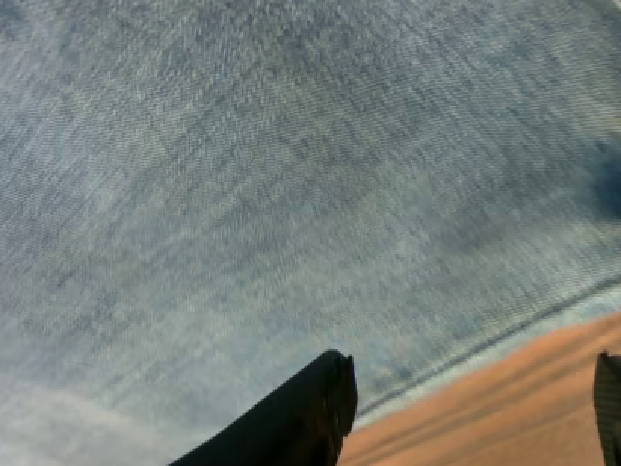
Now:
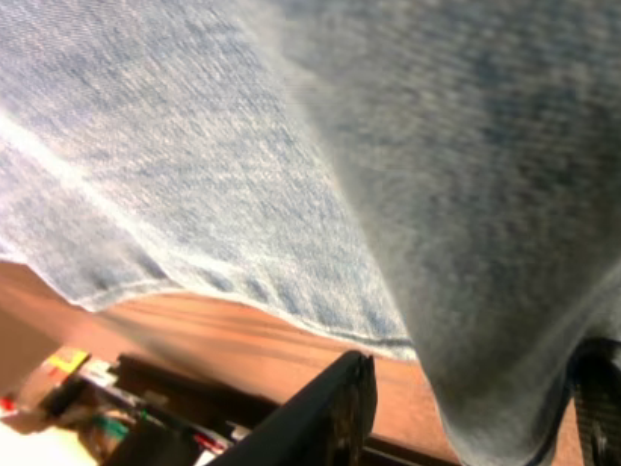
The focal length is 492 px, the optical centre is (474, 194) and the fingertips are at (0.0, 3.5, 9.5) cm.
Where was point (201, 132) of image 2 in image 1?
[174, 326]
